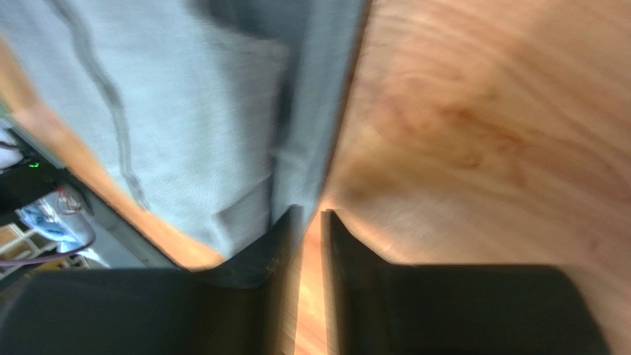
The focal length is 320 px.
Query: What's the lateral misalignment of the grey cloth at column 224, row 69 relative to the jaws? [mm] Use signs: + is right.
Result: -34
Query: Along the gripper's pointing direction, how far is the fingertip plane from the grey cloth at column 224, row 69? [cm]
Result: 3.1
